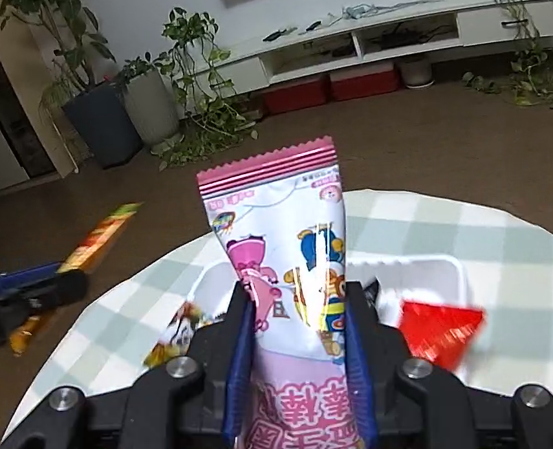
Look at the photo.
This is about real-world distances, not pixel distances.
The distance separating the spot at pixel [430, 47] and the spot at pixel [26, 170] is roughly 3.15 metres.
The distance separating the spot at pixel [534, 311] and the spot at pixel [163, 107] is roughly 2.24 metres.
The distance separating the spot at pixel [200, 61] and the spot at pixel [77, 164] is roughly 1.48 metres.
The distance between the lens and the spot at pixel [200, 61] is 1.94 metres.
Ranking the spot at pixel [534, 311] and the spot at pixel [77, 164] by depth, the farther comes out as the spot at pixel [77, 164].
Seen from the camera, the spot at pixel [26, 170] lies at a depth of 2.88 metres.
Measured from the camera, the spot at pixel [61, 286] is 0.20 metres away.
